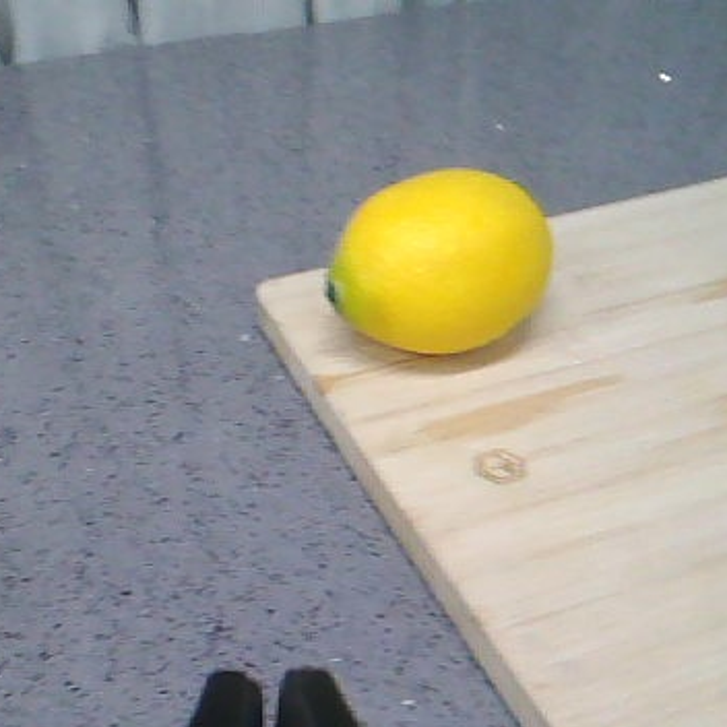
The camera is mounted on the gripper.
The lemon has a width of 7.7 centimetres.
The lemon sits 34.3 centimetres from the camera.
